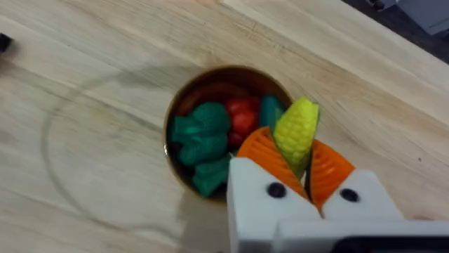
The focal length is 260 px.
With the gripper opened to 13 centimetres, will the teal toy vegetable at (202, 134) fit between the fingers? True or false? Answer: true
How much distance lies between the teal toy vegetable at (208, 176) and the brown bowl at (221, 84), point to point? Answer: 10.0 centimetres
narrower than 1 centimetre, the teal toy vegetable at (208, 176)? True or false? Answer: false
